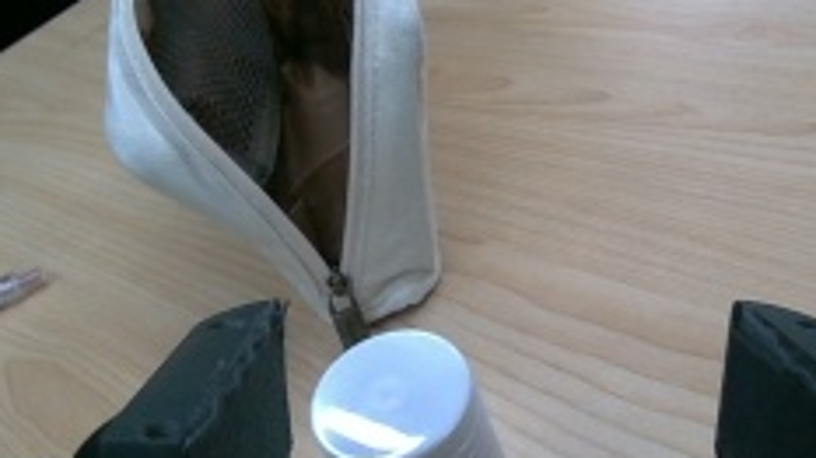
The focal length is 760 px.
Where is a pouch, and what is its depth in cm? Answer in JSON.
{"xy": [267, 71], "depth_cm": 30.2}
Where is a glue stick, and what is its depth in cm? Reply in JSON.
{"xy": [400, 421], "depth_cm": 11.1}
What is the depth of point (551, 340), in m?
0.24
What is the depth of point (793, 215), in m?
0.25
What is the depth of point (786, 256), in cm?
23.6
